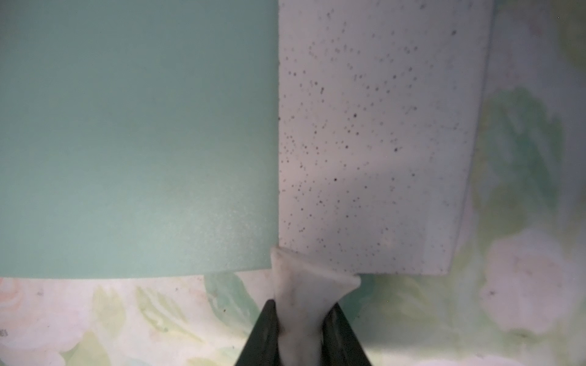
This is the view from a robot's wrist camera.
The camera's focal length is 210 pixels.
[request] What three-part shift, in the hand's frame, reaches the pale green board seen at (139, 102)?
[reply] Approximately 6cm left, 8cm up and 2cm forward.
